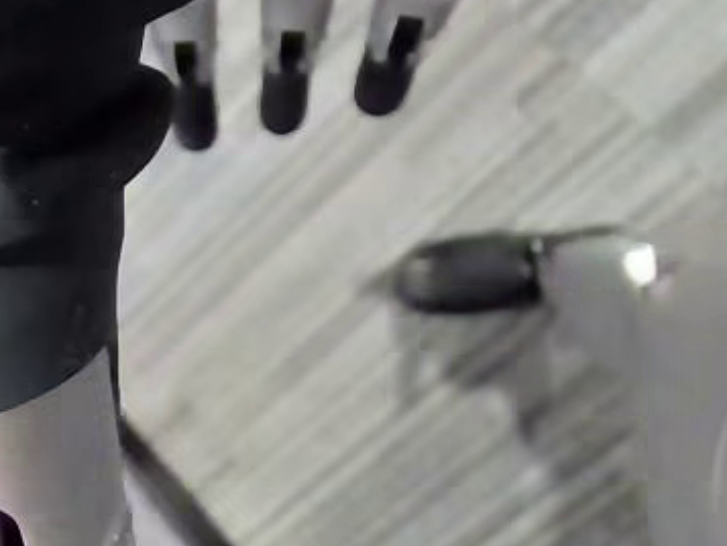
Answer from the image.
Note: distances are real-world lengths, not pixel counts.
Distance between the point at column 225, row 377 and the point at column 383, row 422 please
approximately 15.9 centimeters
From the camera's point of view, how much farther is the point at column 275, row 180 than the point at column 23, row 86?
approximately 54.5 centimeters
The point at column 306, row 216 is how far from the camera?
approximately 59.2 centimeters
